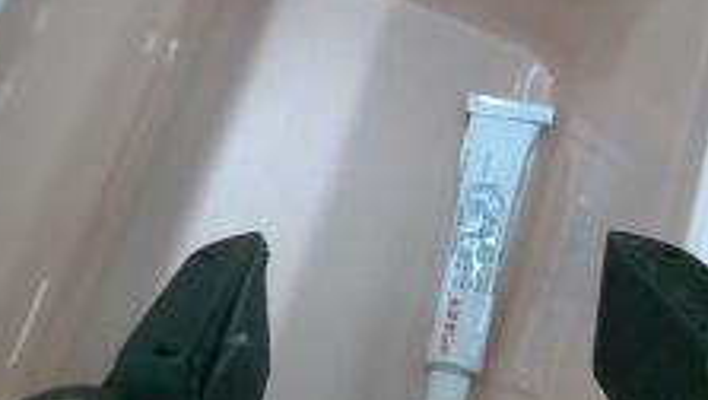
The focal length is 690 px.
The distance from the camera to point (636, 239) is 9.5 centimeters.
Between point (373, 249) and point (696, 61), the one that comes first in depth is point (696, 61).
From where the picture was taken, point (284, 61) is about 27.8 centimeters away.
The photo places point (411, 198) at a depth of 27.2 centimeters.
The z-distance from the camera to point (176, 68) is 27.0 centimeters.
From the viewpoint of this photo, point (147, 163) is 26.0 centimeters away.
